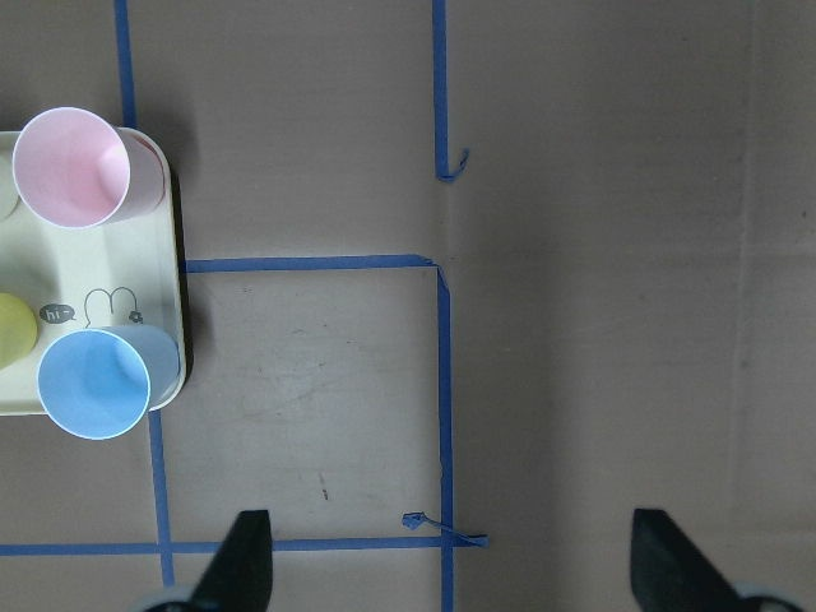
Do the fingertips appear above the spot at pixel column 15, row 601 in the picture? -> yes
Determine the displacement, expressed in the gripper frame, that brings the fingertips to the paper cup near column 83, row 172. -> 26.3 centimeters left, 12.7 centimeters up, 30.1 centimeters forward
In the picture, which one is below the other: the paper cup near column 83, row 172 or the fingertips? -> the fingertips
